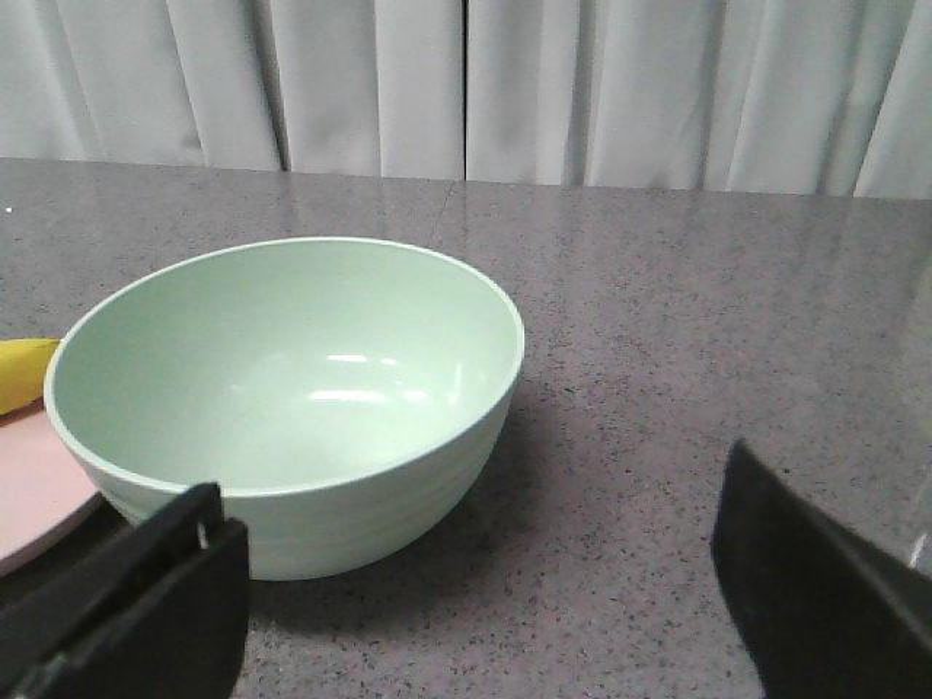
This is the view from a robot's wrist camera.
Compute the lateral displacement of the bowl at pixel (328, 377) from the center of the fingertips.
Something like 8.1 cm to the left.
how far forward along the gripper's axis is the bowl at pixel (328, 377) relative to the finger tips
The bowl at pixel (328, 377): 27.6 cm.
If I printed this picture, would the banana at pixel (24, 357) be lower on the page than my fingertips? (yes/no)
No.
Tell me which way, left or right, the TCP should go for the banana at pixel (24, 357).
Left!
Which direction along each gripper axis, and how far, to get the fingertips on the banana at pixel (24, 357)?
The gripper should go 25.7 cm to the left, 8.9 cm down and 28.6 cm forward.
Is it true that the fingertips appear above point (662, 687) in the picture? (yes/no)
Yes.
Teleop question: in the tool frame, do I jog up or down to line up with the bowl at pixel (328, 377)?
For pointing at the bowl at pixel (328, 377), the required vertical shift in the tool frame is down.
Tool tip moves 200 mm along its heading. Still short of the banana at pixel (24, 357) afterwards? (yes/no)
yes
